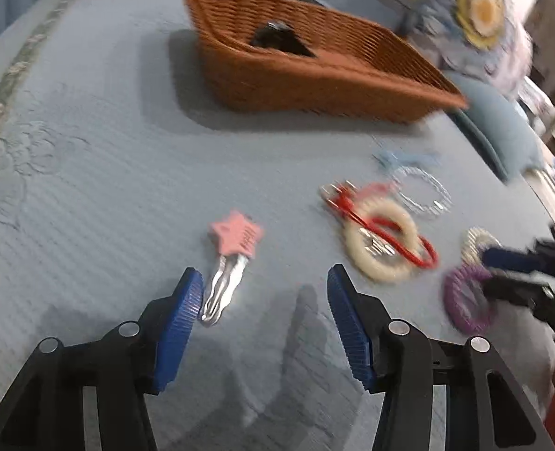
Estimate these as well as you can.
the camera and pixel (x=486, y=103) less than 23 centimeters apart? True or false? False.
how far between pixel (x=310, y=289) and pixel (x=205, y=182)
(Unit: centimetres) Leave out the unit. 8.3
Estimate the camera's range to pixel (x=479, y=263). (Unit: centimetres) Leave out the unit. 19.4
How far is pixel (x=182, y=289) from where the picture was taken in centimetres? Leave out the unit. 10.2
Is pixel (x=69, y=5) in front of pixel (x=65, y=172), as seen from the camera? True or false? False.
From pixel (x=65, y=172), how far is pixel (x=479, y=263) in centimetres? Leave out the unit. 30.5
